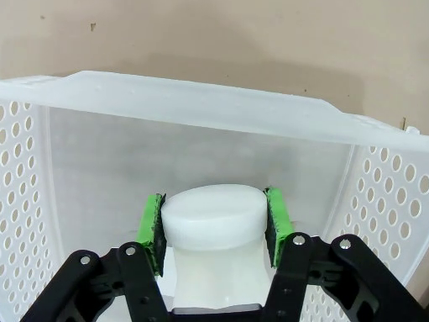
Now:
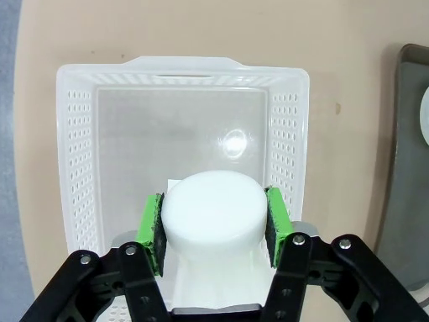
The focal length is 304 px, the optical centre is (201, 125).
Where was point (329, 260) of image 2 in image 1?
on the gripper
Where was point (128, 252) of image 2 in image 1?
on the gripper
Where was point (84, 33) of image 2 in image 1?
out of view
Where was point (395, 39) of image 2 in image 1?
out of view
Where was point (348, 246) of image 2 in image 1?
on the gripper
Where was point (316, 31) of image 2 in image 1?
out of view
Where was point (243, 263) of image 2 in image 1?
moved
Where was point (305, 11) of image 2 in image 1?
out of view
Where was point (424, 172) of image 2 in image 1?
out of view
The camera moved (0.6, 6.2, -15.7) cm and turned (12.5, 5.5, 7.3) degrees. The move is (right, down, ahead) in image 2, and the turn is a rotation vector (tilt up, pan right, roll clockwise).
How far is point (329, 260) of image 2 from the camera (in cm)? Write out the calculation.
In image 1: it moves with the camera, so can't triangulate
Estimated depth ≈ 10.6 cm
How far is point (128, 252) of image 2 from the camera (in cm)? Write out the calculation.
In image 1: it moves with the camera, so can't triangulate
Estimated depth ≈ 11.5 cm
